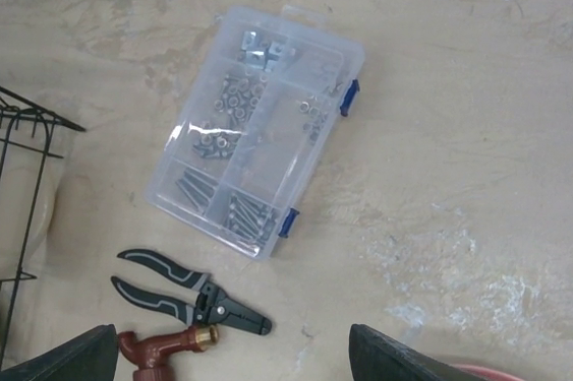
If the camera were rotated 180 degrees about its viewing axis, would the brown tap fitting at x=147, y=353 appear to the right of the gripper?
Yes
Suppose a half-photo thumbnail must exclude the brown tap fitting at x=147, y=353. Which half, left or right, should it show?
Right
